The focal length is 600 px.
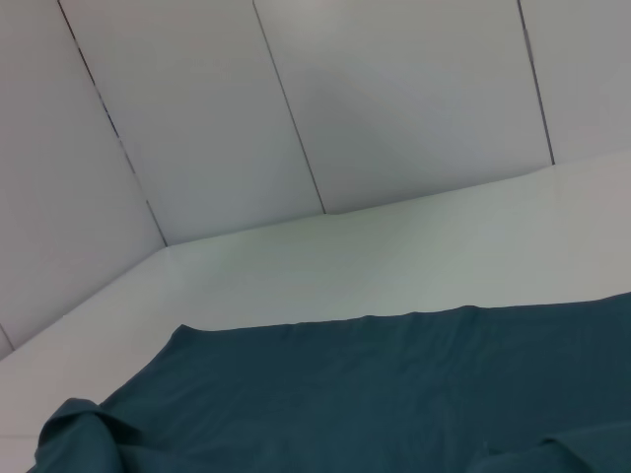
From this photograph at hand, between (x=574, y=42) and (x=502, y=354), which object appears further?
(x=574, y=42)

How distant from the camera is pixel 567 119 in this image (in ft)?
2.819

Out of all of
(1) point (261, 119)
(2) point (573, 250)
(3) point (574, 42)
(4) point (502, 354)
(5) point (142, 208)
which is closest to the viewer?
(4) point (502, 354)

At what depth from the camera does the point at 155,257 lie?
1.214 meters

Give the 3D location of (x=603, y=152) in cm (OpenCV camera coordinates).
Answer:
(40.3, -12.4, 86.1)

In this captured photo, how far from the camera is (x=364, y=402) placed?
49.0 centimetres

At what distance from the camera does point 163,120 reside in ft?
3.730

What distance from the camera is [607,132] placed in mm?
846

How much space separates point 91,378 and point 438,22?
0.674m

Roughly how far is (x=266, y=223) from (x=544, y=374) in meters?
0.755

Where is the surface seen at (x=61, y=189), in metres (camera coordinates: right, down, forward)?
(-0.465, -0.088, 1.081)

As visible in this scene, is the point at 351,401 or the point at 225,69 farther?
the point at 225,69

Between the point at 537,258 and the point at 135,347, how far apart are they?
509mm

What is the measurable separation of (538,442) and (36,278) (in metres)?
0.889

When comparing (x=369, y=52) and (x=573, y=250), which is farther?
(x=369, y=52)

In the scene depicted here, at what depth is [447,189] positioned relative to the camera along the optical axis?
96.3 centimetres

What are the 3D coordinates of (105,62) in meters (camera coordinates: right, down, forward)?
(-0.407, -0.332, 1.136)

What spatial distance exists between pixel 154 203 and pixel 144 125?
163mm

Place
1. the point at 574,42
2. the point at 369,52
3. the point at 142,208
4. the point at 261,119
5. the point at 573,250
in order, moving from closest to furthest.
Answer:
the point at 573,250 < the point at 574,42 < the point at 369,52 < the point at 261,119 < the point at 142,208

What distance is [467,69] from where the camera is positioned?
88.1 centimetres

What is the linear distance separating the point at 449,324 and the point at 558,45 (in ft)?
1.580

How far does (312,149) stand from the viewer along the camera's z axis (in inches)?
40.73

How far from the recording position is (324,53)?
955 millimetres
